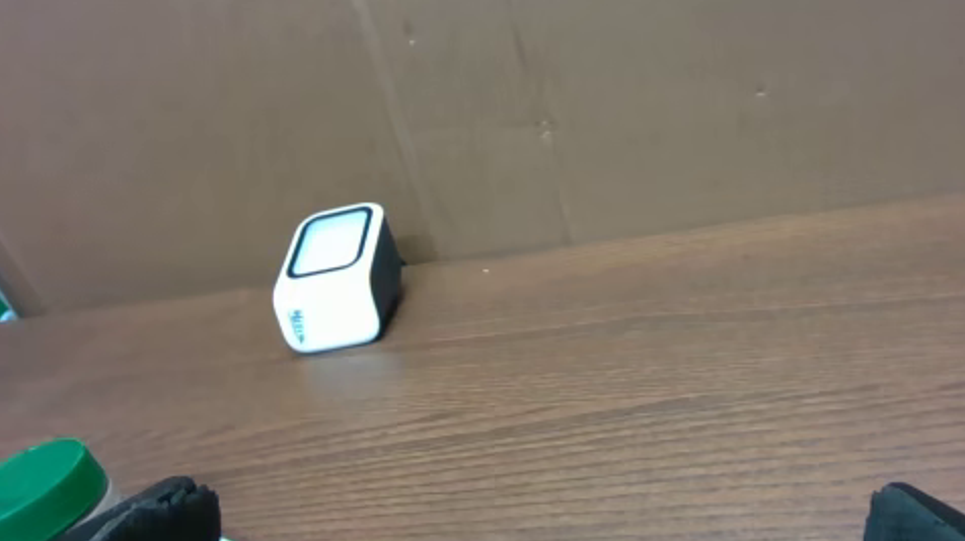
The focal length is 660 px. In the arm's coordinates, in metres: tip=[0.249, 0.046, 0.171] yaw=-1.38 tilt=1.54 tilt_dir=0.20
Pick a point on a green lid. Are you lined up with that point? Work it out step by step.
Green lid: pixel (29, 497)
Going straight down, the gripper lands: below the image
Gap right in the image ≈ -0.289 m
Gap up in the image ≈ 0.166 m
Image right, in the arm's axes = (cos(yaw), sin(yaw)) = (cos(-1.38), sin(-1.38)) = (0.190, -0.982)
Image up, in the arm's axes = (-sin(yaw), cos(yaw)) = (0.982, 0.190)
Move = gap right * image right + gap up * image up = -0.289 * (0.190, -0.982) + 0.166 * (0.982, 0.190) = (0.108, 0.315) m
Target = tip + move = (0.249, 0.046) + (0.108, 0.315) = (0.357, 0.361) m
Distance to move = sqrt(0.108^2 + 0.315^2) = 0.333 m
Lined up (within 0.02 m)? 0.333 >= 0.02, so no
